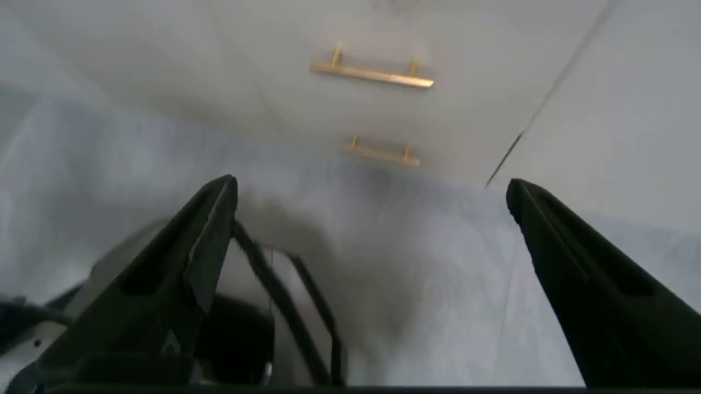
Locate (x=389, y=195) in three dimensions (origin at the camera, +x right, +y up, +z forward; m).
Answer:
(0.093, 0.001, 0.830)

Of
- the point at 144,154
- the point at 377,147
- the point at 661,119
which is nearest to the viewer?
the point at 661,119

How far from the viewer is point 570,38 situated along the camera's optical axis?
34.6cm

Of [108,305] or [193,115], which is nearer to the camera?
[108,305]

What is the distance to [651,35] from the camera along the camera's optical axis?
322 millimetres

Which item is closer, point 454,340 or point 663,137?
point 663,137

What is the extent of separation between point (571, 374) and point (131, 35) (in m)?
0.99

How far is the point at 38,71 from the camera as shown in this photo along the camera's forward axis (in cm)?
79.2

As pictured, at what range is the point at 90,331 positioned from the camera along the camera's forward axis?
6.5 centimetres

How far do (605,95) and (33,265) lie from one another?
4.148ft

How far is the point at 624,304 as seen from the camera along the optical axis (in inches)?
2.88

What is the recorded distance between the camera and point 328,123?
0.65 metres

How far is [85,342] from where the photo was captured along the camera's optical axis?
0.06m

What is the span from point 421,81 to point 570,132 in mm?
226

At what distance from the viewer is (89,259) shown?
35.41 inches

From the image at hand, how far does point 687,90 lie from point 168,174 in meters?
1.00

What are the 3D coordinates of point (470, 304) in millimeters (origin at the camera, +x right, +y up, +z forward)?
(259, -233, 760)

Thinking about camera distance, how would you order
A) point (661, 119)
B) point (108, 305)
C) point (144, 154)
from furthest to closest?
1. point (144, 154)
2. point (661, 119)
3. point (108, 305)

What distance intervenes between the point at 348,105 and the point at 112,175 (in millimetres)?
743

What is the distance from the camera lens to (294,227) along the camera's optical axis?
0.85m

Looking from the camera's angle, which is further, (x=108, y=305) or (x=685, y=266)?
(x=685, y=266)

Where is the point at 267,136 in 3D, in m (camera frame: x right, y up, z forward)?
(-0.176, 0.129, 0.777)

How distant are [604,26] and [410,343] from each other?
25.79 inches
